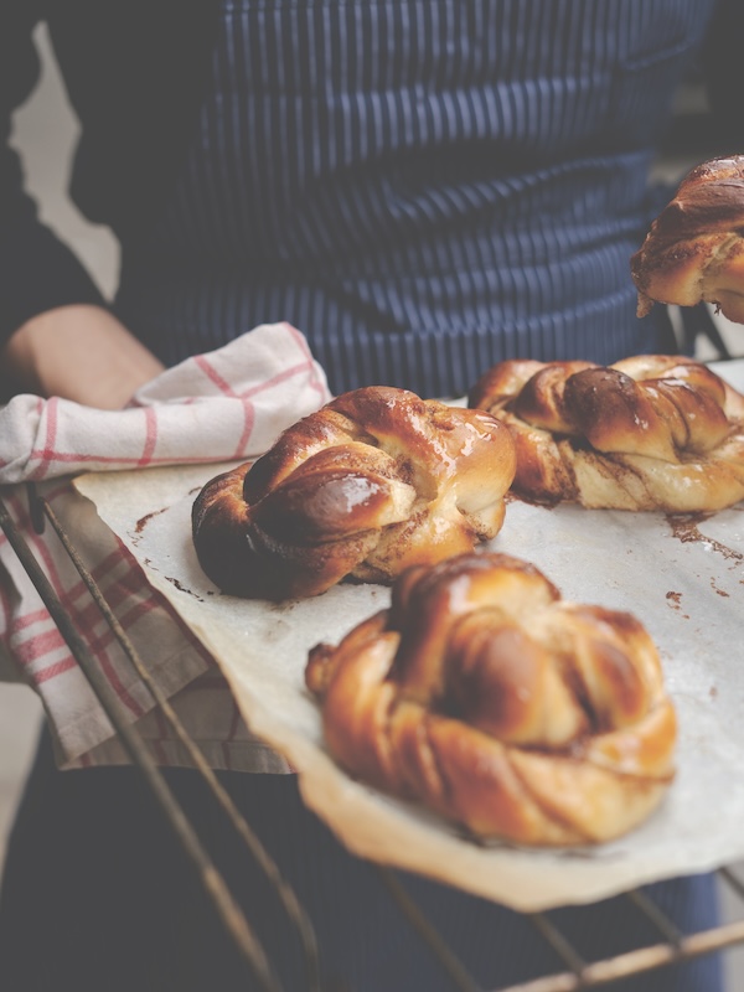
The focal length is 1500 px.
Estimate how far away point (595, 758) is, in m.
0.45
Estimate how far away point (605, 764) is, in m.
0.45
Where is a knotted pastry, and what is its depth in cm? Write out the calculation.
Position in the image: (502, 706)
Edges: (313, 650), (670, 758)
Size in the image = sqrt((670 - 313)^2 + (758 - 650)^2) = 373 px
Actual size: about 11.5 cm
Distance from the camera = focal length * actual size / size in the image = 1500 * 11.5 / 373 = 46.2 cm
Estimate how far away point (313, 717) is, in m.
0.50
